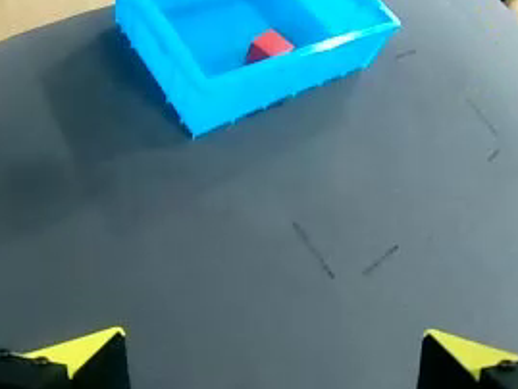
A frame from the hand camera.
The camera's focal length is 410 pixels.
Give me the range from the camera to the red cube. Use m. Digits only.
0.344
